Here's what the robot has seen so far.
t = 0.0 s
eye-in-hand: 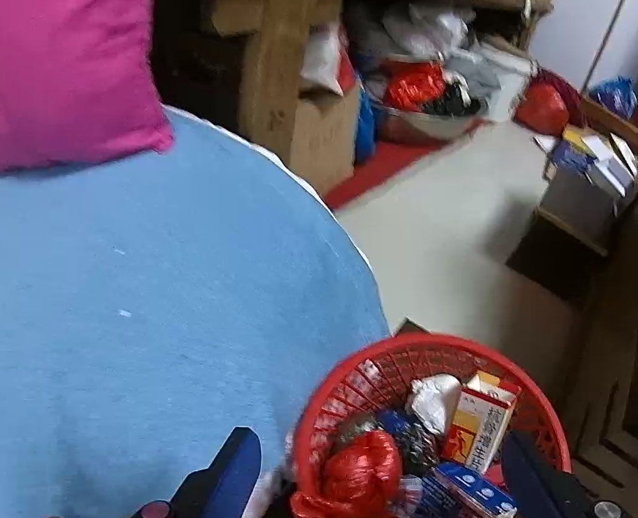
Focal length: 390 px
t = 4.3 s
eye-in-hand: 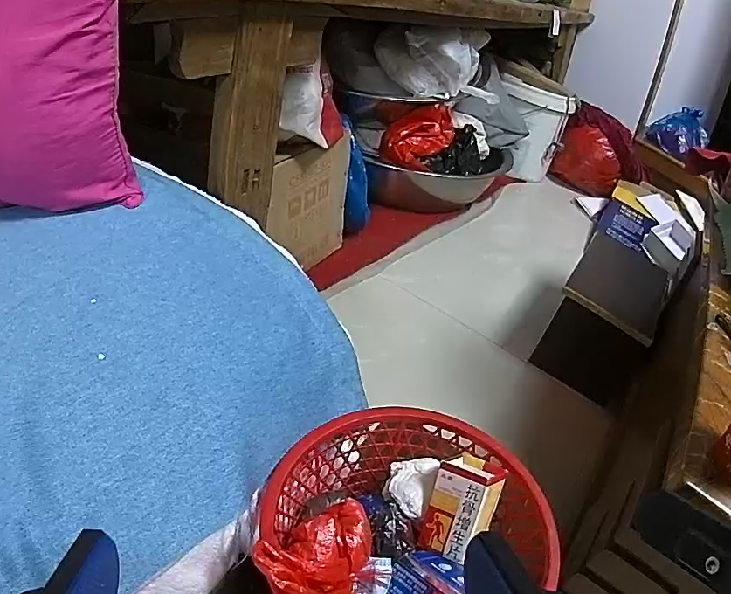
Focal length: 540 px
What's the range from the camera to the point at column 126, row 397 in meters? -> 0.350m
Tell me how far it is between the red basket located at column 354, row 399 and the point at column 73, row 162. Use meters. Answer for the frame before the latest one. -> 0.409m
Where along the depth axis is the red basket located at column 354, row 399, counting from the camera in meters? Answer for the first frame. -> 0.344m
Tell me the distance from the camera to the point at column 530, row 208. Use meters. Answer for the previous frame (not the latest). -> 1.160m
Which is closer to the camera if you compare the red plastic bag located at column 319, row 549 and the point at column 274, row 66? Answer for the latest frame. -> the red plastic bag located at column 319, row 549
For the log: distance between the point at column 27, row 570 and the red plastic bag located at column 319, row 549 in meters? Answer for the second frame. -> 0.207m
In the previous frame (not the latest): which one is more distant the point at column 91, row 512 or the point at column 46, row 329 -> the point at column 46, row 329
